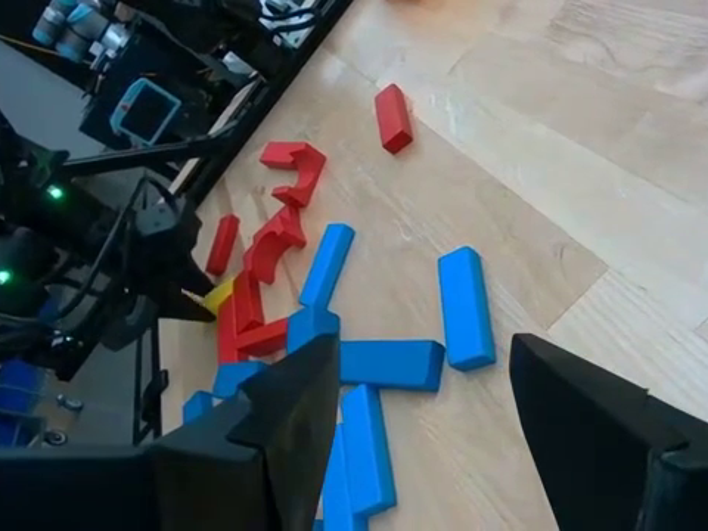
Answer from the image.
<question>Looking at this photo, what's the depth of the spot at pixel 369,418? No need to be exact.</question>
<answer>The depth is 12 in.</answer>
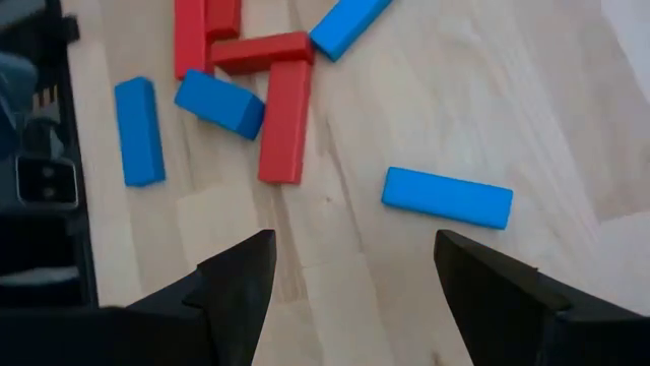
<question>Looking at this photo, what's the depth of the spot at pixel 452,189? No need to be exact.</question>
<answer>The depth is 8 in.</answer>
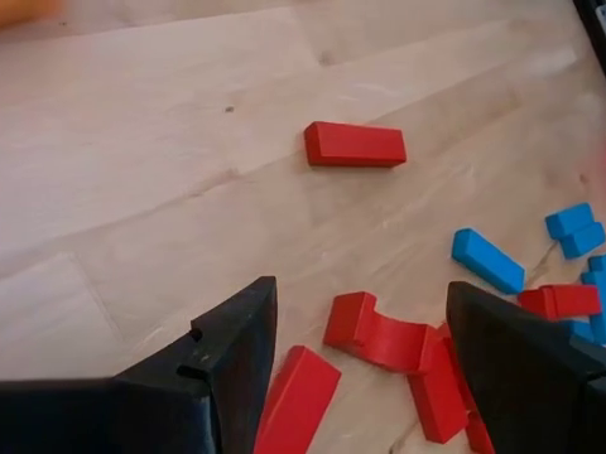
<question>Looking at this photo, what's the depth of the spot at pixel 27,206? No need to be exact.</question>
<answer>The depth is 7 in.</answer>
